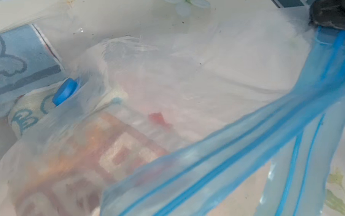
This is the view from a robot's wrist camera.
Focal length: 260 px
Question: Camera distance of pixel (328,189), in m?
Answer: It's about 0.490 m away.

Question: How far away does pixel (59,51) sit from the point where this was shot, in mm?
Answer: It's about 400 mm away.

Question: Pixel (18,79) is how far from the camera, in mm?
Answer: Roughly 332 mm from the viewpoint.

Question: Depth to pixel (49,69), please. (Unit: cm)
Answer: I'd estimate 35.9 cm.

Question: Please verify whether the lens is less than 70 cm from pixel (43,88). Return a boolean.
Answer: True

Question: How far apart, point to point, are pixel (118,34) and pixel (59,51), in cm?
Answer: ~11.5 cm

